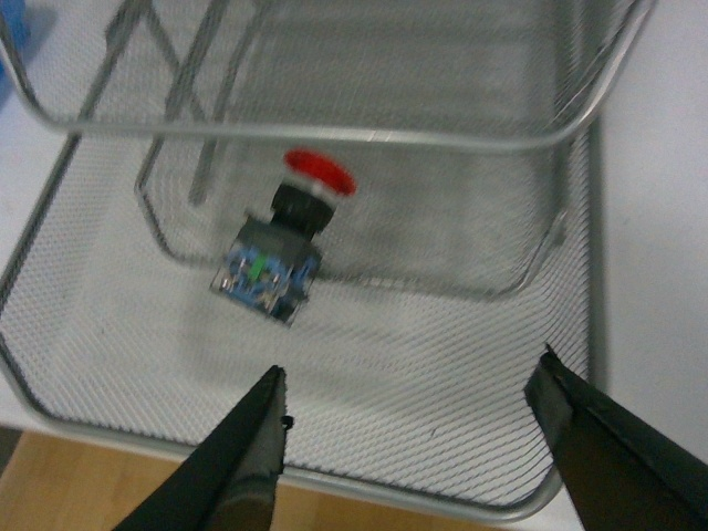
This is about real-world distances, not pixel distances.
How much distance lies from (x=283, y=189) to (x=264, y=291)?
52 mm

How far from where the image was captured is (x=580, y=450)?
8.3 centimetres

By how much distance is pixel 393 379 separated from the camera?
28.0 cm

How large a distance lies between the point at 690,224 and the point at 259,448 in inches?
12.79

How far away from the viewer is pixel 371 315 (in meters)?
0.299

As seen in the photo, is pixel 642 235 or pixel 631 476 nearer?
pixel 631 476

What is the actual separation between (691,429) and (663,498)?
0.783 feet

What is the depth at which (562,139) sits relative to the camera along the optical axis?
15.5cm

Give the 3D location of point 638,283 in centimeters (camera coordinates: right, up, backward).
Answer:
(18.2, -0.8, -28.0)

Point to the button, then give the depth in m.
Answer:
[282,249], 0.204 m

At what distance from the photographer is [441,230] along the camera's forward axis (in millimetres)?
306

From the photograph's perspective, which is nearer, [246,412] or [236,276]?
[246,412]

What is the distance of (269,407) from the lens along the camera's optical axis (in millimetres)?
85

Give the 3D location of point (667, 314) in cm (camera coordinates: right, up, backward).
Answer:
(19.4, -2.7, -27.0)

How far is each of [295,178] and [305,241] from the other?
0.108ft

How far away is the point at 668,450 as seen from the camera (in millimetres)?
70

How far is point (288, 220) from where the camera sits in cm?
21.5

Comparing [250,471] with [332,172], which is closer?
[250,471]
